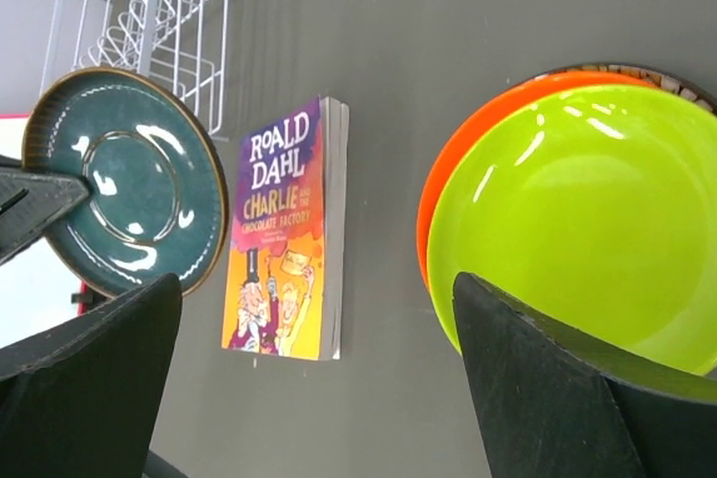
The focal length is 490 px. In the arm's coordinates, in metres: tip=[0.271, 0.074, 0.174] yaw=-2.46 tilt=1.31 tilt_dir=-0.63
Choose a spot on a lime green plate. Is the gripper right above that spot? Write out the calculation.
Lime green plate: at (586, 205)
Where the gripper would land: (531, 324)
Offset right in the image ≈ 0.042 m
Offset up in the image ≈ 0.051 m
Image right, in the arm's axes = (cos(yaw), sin(yaw)) = (cos(-2.46), sin(-2.46)) = (-0.777, -0.630)
Image up, in the arm's axes = (-sin(yaw), cos(yaw)) = (0.630, -0.777)
Move = offset right * image right + offset up * image up = 0.042 * (-0.777, -0.630) + 0.051 * (0.630, -0.777) = (-0.001, -0.066) m
Target = tip + move = (0.271, 0.074) + (-0.001, -0.066) = (0.270, 0.008) m
Length of the move = sqrt((-0.001)^2 + (-0.066)^2) = 0.066 m
Lined up (within 0.02 m)? 0.066 >= 0.02, so no
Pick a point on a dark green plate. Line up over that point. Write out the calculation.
Dark green plate: at (105, 127)
Where the gripper would land: (531, 324)
Offset right in the image ≈ -0.158 m
Offset up in the image ≈ 0.109 m
Image right, in the arm's axes = (cos(yaw), sin(yaw)) = (cos(-2.46), sin(-2.46)) = (-0.777, -0.630)
Image up, in the arm's axes = (-sin(yaw), cos(yaw)) = (0.630, -0.777)
Move = offset right * image right + offset up * image up = -0.158 * (-0.777, -0.630) + 0.109 * (0.630, -0.777) = (0.191, 0.015) m
Target = tip + move = (0.271, 0.074) + (0.191, 0.015) = (0.462, 0.089) m
Length of the move = sqrt(0.191^2 + 0.015^2) = 0.192 m
Lined up before moving (within 0.02 m)? 0.192 >= 0.02, so no
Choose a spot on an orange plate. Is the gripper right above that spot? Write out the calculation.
Orange plate: at (533, 89)
Where the gripper would land: (531, 324)
Offset right in the image ≈ 0.030 m
Offset up in the image ≈ 0.116 m
Image right, in the arm's axes = (cos(yaw), sin(yaw)) = (cos(-2.46), sin(-2.46)) = (-0.777, -0.630)
Image up, in the arm's axes = (-sin(yaw), cos(yaw)) = (0.630, -0.777)
Move = offset right * image right + offset up * image up = 0.030 * (-0.777, -0.630) + 0.116 * (0.630, -0.777) = (0.050, -0.109) m
Target = tip + move = (0.271, 0.074) + (0.050, -0.109) = (0.321, -0.035) m
Length of the move = sqrt(0.050^2 + (-0.109)^2) = 0.120 m
Lined up (within 0.02 m)? 0.120 >= 0.02, so no
